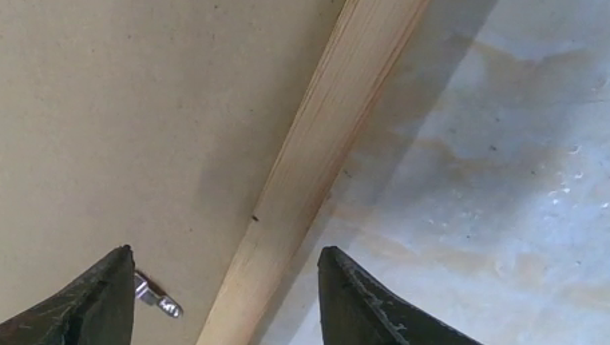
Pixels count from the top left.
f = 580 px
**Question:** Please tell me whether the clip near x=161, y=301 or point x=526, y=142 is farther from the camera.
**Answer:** The clip near x=161, y=301

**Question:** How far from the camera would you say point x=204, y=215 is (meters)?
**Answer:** 0.18 meters

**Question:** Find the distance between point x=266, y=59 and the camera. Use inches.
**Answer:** 6 inches

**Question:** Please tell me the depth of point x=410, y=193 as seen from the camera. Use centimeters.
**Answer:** 16 centimeters

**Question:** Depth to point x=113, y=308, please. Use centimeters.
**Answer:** 11 centimeters

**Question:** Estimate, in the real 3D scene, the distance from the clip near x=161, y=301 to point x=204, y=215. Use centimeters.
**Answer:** 5 centimeters

